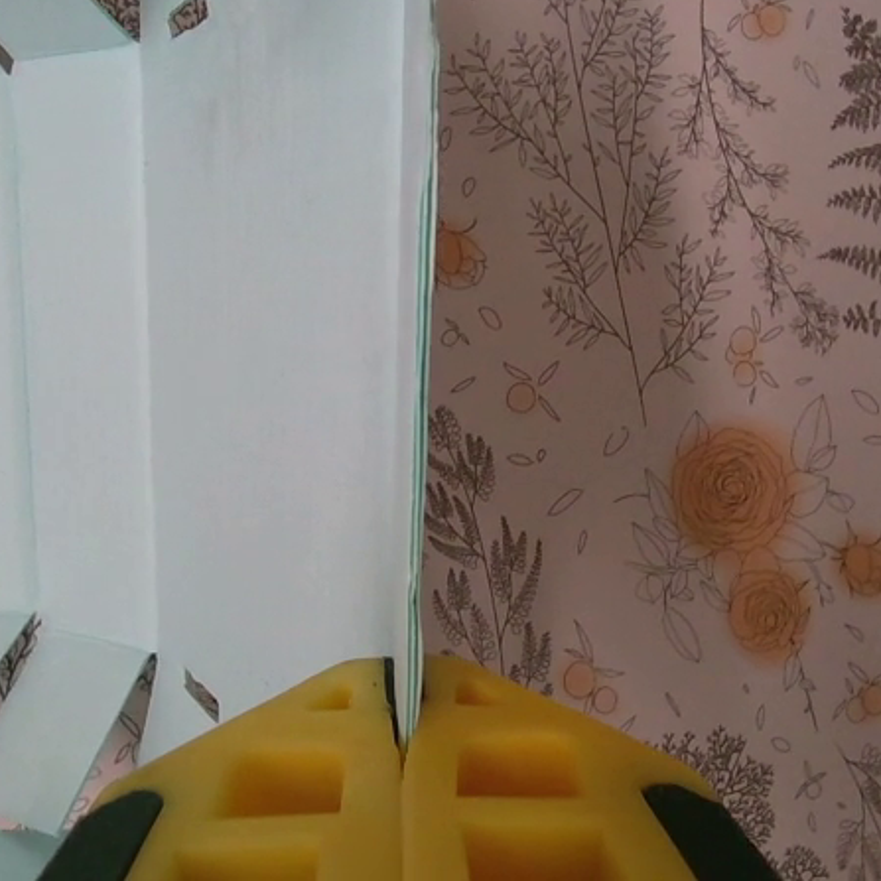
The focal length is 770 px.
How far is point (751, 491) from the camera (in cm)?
24.9
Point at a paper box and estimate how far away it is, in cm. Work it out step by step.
Location: (93, 298)
Endpoints: (94, 2), (94, 755)
Apparent size = 755 - 2 = 753 px
Actual size ≈ 17.3 cm
Distance = focal length · actual size / apparent size = 770 · 17.3 / 753 = 17.7 cm
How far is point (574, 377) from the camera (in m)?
0.238
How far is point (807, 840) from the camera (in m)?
0.254
